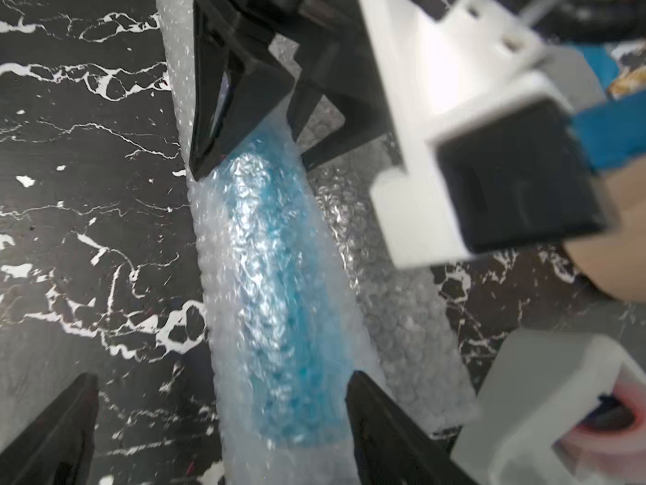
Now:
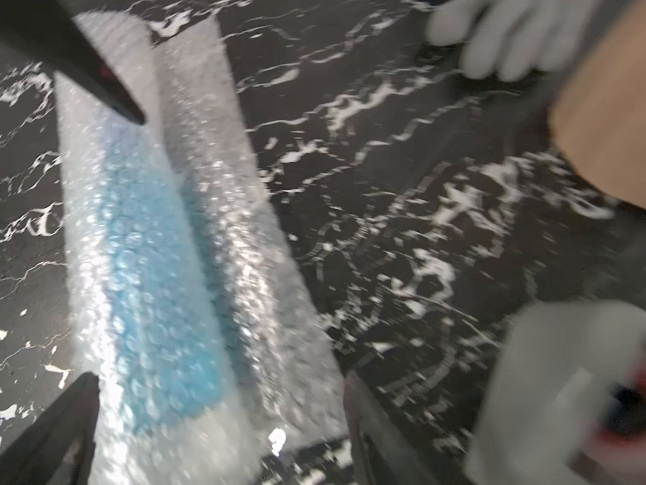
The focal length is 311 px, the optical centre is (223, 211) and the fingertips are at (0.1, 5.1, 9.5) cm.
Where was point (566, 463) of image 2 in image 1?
[552, 442]
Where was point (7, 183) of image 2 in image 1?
[67, 21]
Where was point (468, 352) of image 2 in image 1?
[472, 350]
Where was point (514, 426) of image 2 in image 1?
[506, 410]
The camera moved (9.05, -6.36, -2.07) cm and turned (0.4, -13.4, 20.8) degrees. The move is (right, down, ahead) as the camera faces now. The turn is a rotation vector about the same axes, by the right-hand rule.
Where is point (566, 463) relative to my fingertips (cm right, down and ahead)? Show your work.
In image 1: (552, 442)
Lens distortion: small
Without the rotation = (552, 442) rotated by (-0.4, 13.4, -20.8) degrees = (868, 339)
Disparity in x = 868 − 566 = 302 px
Pixels from centre = 868 − 223 = 645 px
Depth = (focal length × move right − pixels from centre × move ahead) / disparity = (311 × 9.05 − 645 × (-2.07)) / 302 = (2814.55 − (-1335.15)) / 302 = 4149.7 / 302 = 13.7 cm
Right of the camera ≈ 15.2 cm
Down from the camera ≈ 10.3 cm
From the fingertips = (right, down, depth) − fingertips = (15.2, 10.3, 13.7) − (0.1, 5.1, 9.5) = (15.1, 5.2, 4.2) cm
Would the fingertips close on that exact spot? no
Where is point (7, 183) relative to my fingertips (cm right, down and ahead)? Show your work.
In image 1: (67, 21)
Lens distortion: small
Without the rotation = (67, 21) rotated by (-0.4, 13.4, -20.8) degrees = (100, 91)
Disparity in x = 100 − 7 = 93 px
Pixels from centre = 100 − 223 = -123 px
Depth = (focal length × move right − pixels from centre × move ahead) / disparity = (311 × 9.05 − (-123) × (-2.07)) / 93 = (2814.55 − 254.61) / 93 = 2559.94 / 93 = 27.5 cm
Right of the camera = (x − centre x) × depth / focal length = (7 − 223) × 27.5 / 311 = -19.1 cm
Down from the camera = (y − centre y) × depth / focal length = (183 − 211) × 27.5 / 311 = -2.5 cm
From the fingertips = (right, down, depth) − fingertips = (-19.1, -2.5, 27.5) − (0.1, 5.1, 9.5) = (-19.2, -7.6, 18.0) cm
Would the fingertips close on that exact spot? no
